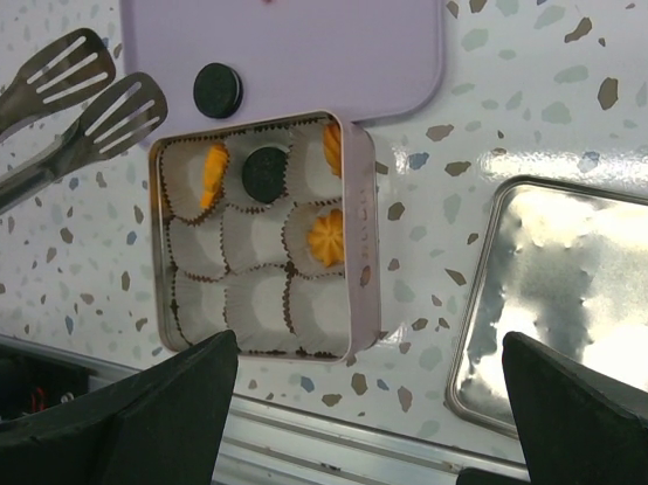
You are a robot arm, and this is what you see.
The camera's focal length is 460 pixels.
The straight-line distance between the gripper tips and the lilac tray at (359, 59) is 290 mm.
